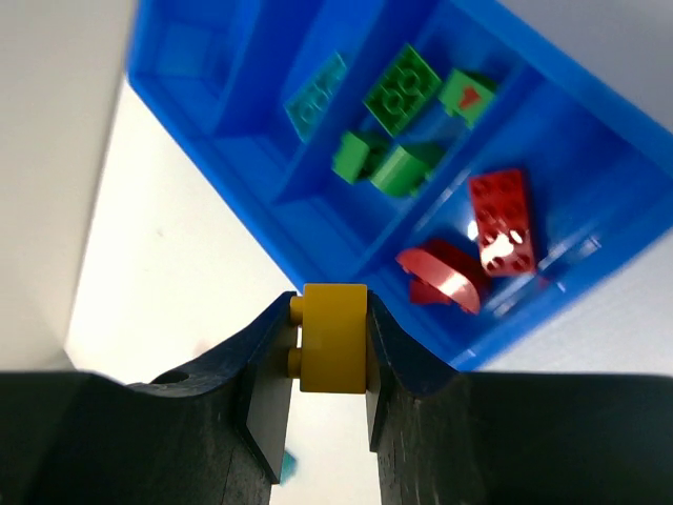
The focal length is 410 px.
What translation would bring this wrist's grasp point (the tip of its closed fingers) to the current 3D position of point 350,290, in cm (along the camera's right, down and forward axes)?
(0.7, -0.6, -1.8)

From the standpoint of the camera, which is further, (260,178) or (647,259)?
(260,178)

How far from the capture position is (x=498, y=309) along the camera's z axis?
0.28 m

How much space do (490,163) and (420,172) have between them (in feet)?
0.15

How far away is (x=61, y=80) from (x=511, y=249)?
504 millimetres

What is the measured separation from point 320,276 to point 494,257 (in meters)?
0.12

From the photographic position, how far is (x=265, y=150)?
0.36 meters

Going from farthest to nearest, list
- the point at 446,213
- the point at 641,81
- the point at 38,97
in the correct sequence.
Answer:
the point at 38,97, the point at 446,213, the point at 641,81

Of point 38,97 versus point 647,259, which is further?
point 38,97

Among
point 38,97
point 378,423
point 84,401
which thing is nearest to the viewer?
point 84,401

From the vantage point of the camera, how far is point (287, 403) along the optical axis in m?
0.13

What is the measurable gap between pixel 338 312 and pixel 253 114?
0.27 meters

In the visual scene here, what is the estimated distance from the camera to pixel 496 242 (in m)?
0.25

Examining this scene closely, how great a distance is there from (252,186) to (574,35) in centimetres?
22.9

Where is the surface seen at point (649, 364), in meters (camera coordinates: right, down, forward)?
(0.182, 0.069, 0.244)

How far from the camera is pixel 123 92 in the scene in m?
0.50

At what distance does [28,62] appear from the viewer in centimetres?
42.0

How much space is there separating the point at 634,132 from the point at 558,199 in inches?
3.61

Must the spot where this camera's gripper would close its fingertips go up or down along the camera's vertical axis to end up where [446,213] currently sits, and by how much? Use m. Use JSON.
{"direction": "up", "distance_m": 0.044}

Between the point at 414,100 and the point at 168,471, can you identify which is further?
the point at 414,100

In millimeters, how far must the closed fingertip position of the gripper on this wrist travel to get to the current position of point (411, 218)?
136

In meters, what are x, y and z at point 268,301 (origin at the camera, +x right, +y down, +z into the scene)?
(-0.082, 0.055, 0.441)

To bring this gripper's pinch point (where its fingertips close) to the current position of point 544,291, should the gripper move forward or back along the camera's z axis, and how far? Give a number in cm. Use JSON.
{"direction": "forward", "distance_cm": 3.9}

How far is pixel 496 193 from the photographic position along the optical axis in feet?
0.81

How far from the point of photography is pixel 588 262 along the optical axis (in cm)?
17.4

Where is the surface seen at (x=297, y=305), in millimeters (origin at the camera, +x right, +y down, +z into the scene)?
(-16, 18, 132)

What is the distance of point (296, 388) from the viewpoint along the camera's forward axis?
45.2cm
